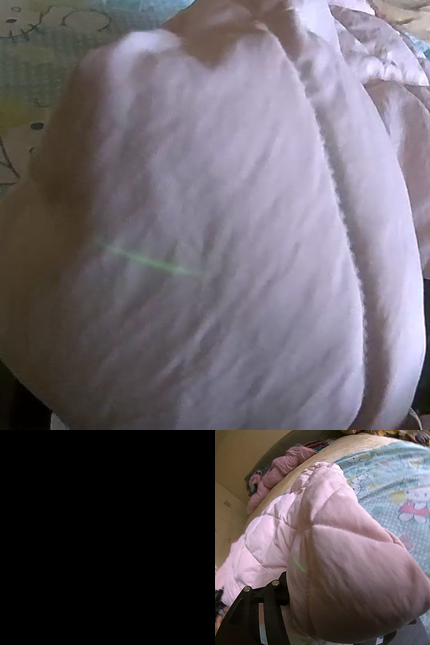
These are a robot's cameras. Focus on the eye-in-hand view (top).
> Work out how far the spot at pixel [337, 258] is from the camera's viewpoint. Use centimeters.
~6.3 cm
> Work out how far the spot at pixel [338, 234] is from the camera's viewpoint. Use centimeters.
~6.4 cm
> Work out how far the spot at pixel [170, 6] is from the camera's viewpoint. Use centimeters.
~30.8 cm
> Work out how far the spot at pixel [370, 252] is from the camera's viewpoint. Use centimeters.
~6.6 cm
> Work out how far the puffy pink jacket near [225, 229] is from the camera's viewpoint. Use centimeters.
~5.7 cm
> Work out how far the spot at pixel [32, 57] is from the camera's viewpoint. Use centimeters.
~23.1 cm
